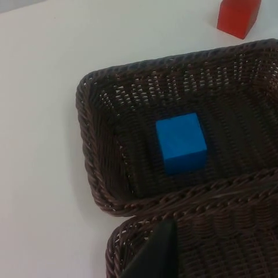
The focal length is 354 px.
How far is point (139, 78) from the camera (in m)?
0.45
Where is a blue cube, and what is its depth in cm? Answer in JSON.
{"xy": [180, 143], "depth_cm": 39.4}
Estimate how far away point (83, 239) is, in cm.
40.1
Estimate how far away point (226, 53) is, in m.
0.46
